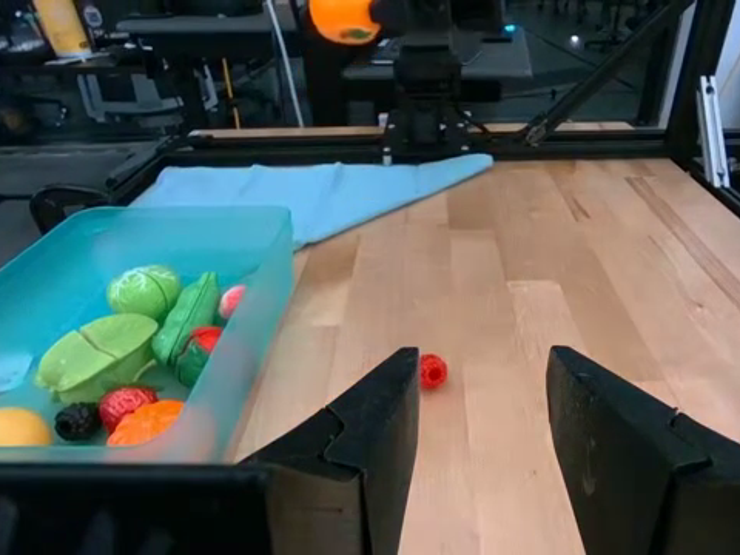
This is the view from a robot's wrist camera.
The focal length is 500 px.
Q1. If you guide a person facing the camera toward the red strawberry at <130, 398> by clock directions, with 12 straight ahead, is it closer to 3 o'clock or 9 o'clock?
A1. 3 o'clock

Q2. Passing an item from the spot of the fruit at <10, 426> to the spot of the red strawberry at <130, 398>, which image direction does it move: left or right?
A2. right

